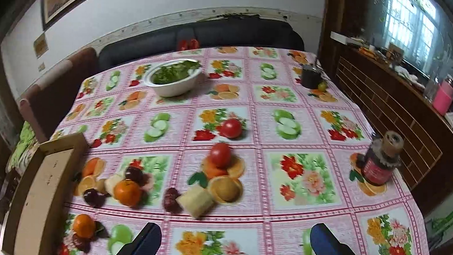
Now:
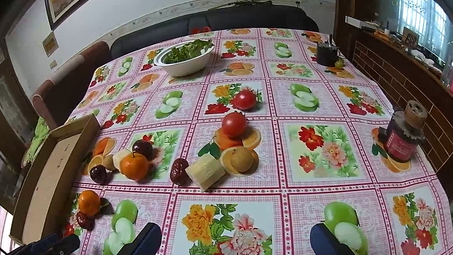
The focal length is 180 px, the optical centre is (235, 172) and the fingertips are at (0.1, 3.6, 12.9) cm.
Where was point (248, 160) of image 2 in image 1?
[233, 190]
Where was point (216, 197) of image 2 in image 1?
[206, 225]
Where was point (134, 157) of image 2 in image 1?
[127, 184]
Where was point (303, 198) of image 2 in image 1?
[283, 225]
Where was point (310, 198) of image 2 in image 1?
[290, 225]
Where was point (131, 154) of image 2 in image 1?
[124, 181]
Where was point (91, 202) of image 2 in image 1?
[87, 226]
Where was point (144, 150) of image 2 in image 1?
[135, 177]
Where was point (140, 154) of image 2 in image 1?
[132, 181]
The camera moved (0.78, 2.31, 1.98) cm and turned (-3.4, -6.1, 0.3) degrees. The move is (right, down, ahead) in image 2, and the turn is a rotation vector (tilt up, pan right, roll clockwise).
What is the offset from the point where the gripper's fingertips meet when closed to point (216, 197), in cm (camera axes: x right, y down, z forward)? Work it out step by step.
Match in image 1: (206, 225)
Lens distortion: too large to triangulate
Depth by eye ≈ 19.1 cm
Right of the camera = (x − centre x) × depth / focal length = (216 − 235) × 19.1 / 180 = -2.0 cm
Down from the camera = (y − centre y) × depth / focal length = (197 − 172) × 19.1 / 180 = 2.7 cm
Offset = (right, down, depth) − fingertips = (-2.0, 2.7, 19.1) − (0.1, 3.6, 12.9) = (-2.1, -0.9, 6.2) cm
Between the fingers? no
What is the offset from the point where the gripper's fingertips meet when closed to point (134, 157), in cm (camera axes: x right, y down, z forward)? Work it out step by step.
Match in image 1: (127, 184)
Lens distortion: too large to triangulate
Depth by eye ≈ 19.8 cm
Right of the camera ≈ -12.5 cm
Down from the camera ≈ -1.9 cm
Offset = (right, down, depth) − fingertips = (-12.5, -1.9, 19.8) − (0.1, 3.6, 12.9) = (-12.6, -5.5, 6.9) cm
Between the fingers? no
